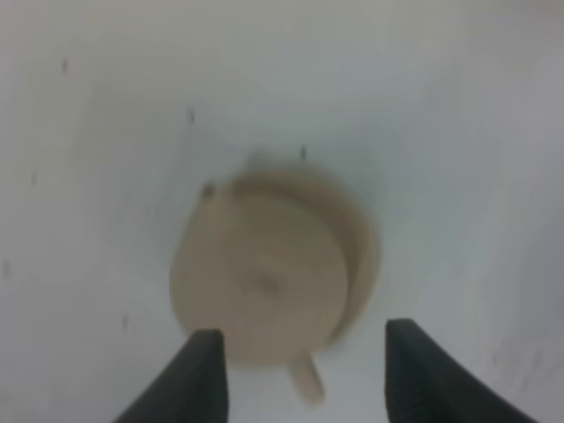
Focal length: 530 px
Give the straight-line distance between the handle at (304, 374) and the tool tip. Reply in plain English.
The gap is 193 mm.
